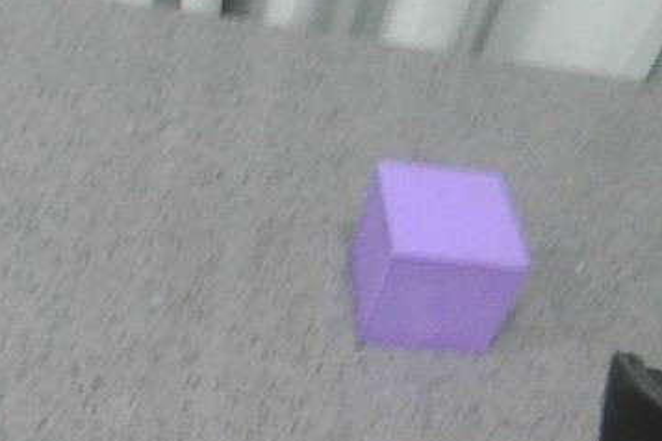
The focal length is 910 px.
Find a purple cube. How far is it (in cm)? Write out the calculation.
Position in the image: (440, 260)
Endpoints: (431, 347), (449, 168)
Apparent span = sqrt((449 - 431)**2 + (347 - 168)**2) = 180 px
True span ~ 8.3 cm
Distance from the camera = focal length * true span / apparent span = 910 * 8.3 / 180 = 42.0 cm
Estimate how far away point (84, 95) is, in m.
0.519
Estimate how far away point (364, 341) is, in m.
0.418
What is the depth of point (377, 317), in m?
0.406
